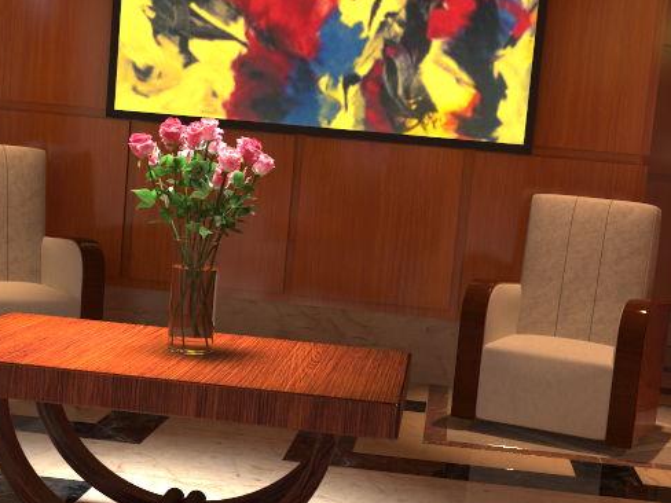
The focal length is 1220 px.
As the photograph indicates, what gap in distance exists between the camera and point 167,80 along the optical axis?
5735 millimetres

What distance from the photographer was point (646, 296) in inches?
199

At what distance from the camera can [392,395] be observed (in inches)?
110

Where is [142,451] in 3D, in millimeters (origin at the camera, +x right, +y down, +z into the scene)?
(-660, 684, 4138)

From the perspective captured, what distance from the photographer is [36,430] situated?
4.29m

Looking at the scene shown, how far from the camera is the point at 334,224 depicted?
5.77m

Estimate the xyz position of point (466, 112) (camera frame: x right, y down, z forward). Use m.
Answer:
(0.60, -0.64, 5.61)

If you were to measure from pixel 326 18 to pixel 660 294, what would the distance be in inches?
131

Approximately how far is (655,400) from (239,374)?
265 cm

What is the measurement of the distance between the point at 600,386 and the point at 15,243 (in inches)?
102

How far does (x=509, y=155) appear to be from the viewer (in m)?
5.67

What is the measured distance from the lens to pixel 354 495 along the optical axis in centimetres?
383

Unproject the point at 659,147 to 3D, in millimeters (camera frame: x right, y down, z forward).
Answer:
(2044, -653, 7731)

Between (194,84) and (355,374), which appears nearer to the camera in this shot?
(355,374)

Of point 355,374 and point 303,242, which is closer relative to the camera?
point 355,374

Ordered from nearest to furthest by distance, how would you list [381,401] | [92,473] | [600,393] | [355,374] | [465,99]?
[381,401] → [355,374] → [92,473] → [600,393] → [465,99]

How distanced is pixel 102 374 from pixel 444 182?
3187 millimetres

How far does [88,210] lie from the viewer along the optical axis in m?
5.89

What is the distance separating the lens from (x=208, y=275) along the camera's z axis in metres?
3.07

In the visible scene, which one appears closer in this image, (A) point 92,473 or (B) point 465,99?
(A) point 92,473

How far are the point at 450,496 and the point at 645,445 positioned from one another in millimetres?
1320

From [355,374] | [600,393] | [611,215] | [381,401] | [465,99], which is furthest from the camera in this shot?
[465,99]

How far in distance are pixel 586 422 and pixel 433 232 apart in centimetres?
137
